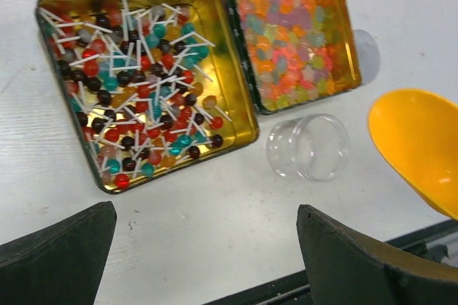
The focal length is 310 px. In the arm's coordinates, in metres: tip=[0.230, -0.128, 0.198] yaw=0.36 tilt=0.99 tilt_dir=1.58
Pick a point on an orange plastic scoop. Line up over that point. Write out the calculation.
Orange plastic scoop: pixel (451, 159)
Where the gripper would land: (125, 193)
Offset right in the image ~ 0.175 m
Offset up in the image ~ 0.029 m
Image right, in the arm's axes = (cos(yaw), sin(yaw)) = (cos(0.36), sin(0.36)) = (0.936, 0.352)
Image up, in the arm's axes = (-sin(yaw), cos(yaw)) = (-0.352, 0.936)
Move = offset right * image right + offset up * image up = 0.175 * (0.936, 0.352) + 0.029 * (-0.352, 0.936) = (0.154, 0.089) m
Goal = tip + move = (0.230, -0.128) + (0.154, 0.089) = (0.384, -0.039) m
Length of the move = sqrt(0.154**2 + 0.089**2) = 0.178 m
Lined up before the move (within 0.02 m)? 0.178 >= 0.02, so no
